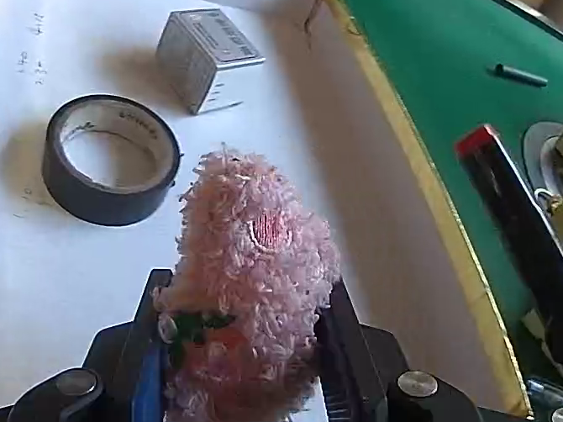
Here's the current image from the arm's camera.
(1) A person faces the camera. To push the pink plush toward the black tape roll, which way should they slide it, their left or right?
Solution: right
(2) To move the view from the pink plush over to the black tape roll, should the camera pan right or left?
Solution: left
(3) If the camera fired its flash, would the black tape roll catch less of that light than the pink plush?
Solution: yes
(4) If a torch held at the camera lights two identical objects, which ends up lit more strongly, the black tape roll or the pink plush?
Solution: the pink plush
